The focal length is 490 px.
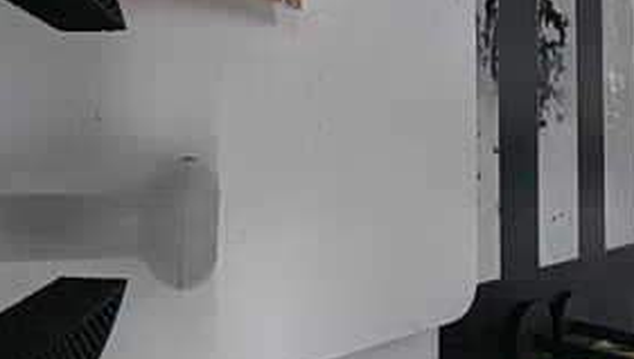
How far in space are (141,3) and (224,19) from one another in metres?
0.057

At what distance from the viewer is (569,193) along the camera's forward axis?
2.397 metres

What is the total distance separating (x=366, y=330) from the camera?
0.414 m

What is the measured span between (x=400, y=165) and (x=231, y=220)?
0.175m

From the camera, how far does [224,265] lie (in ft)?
1.070

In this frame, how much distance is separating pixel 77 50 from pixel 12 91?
4.1 cm

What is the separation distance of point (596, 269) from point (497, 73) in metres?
1.321

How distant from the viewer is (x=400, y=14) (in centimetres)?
43.5

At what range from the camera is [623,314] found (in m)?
2.866

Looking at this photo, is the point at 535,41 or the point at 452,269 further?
the point at 535,41

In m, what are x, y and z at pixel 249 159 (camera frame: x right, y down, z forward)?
(-0.047, -0.014, 0.336)

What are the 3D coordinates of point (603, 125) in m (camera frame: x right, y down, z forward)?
(1.536, -0.294, 2.666)

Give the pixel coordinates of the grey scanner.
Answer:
[181, 224]

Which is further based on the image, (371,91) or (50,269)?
(371,91)

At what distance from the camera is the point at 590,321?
2.562m

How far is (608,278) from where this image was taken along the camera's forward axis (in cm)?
270.3

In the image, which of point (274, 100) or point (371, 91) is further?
point (371, 91)

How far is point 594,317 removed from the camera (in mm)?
2602
